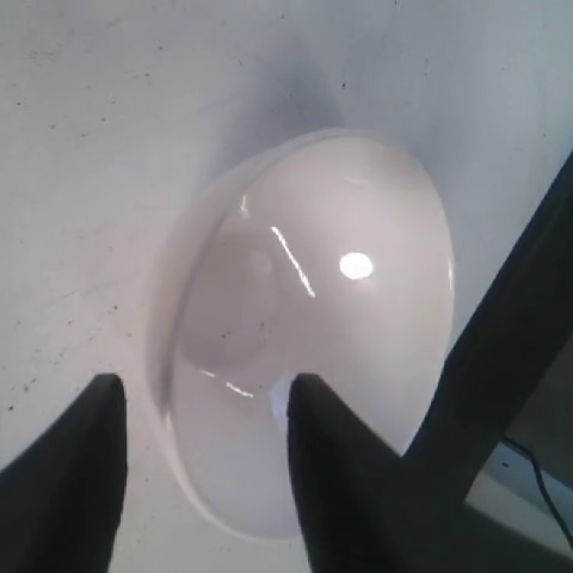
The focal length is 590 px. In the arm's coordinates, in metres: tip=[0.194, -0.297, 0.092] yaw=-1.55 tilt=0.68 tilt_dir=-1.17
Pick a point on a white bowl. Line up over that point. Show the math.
White bowl: pixel (309, 262)
Where the gripper would land: (68, 344)
Error right in the image: about 0.085 m
Error up in the image: about 0.020 m
Image right, in the arm's axes = (cos(yaw), sin(yaw)) = (cos(-1.55), sin(-1.55)) = (0.021, -1.000)
Image up, in the arm's axes = (-sin(yaw), cos(yaw)) = (1.000, 0.021)
Move = error right * image right + error up * image up = 0.085 * (0.021, -1.000) + 0.020 * (1.000, 0.021) = (0.022, -0.085) m
New position = tip + move = (0.194, -0.297) + (0.022, -0.085) = (0.216, -0.382) m
Length of the move = sqrt(0.022^2 + (-0.085)^2) = 0.088 m
Lined up to begin with (within 0.02 m)? 0.088 >= 0.02, so no
